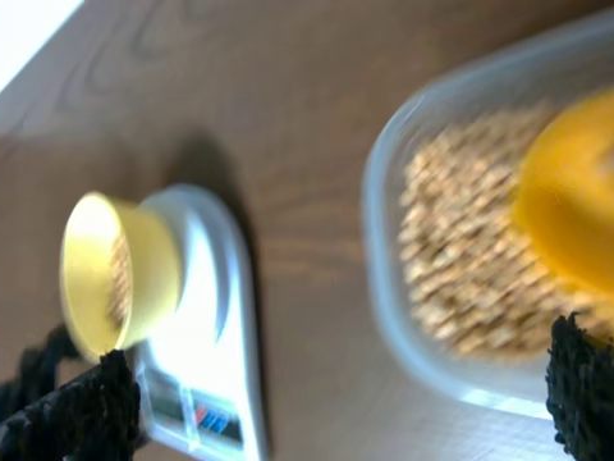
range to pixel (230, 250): 0.30 metres
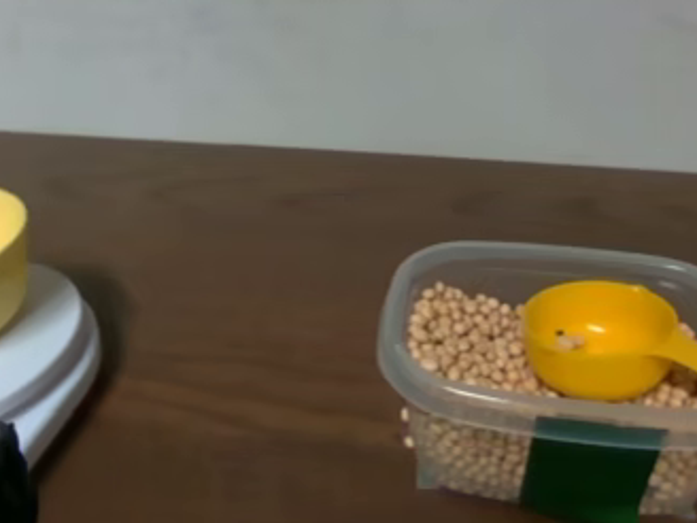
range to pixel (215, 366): 0.37 metres
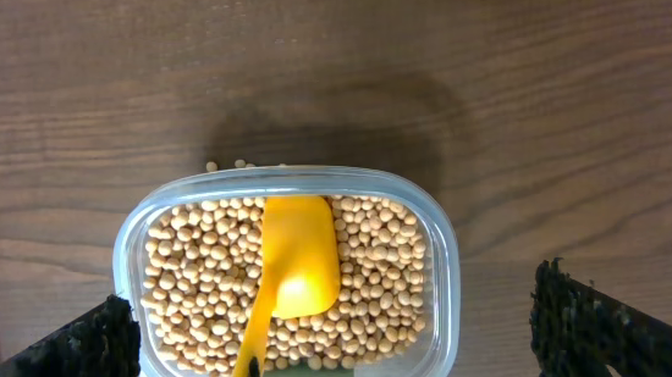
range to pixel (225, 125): 0.24 metres
